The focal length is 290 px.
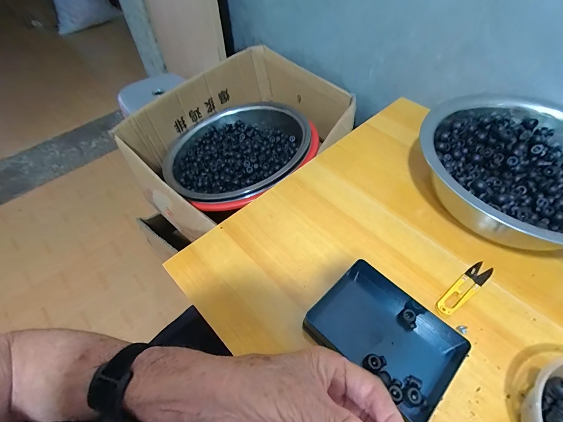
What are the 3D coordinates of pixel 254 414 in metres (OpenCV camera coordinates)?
(-0.018, 0.133, 0.193)

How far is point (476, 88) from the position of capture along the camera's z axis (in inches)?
20.79

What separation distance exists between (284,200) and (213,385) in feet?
0.981

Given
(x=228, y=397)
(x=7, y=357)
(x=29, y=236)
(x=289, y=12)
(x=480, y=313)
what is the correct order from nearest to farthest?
(x=228, y=397), (x=7, y=357), (x=480, y=313), (x=289, y=12), (x=29, y=236)

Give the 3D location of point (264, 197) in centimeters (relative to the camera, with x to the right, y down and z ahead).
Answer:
(-2.7, -2.2, 47.1)

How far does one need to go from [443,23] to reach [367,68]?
18.2cm

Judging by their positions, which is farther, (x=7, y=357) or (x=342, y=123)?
(x=342, y=123)

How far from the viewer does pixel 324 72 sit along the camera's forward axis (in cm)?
76.9

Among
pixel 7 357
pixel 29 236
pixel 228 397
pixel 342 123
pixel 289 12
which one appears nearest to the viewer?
pixel 228 397

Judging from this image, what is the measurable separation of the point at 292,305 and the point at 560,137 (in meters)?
0.488

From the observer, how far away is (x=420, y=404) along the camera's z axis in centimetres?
29.4

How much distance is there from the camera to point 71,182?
1.130 meters

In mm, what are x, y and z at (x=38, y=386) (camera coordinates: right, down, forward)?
(-199, 144, 241)

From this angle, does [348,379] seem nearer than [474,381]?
Yes

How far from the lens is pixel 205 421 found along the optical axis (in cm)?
20.6

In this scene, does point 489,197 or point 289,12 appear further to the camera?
point 289,12

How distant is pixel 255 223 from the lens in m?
0.440

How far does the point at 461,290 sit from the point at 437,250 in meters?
0.062

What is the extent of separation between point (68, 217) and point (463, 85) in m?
1.247

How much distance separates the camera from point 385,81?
0.648 metres

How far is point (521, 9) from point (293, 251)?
1.593ft

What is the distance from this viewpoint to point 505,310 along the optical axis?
35.9cm

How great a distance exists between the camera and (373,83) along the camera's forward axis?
676 mm
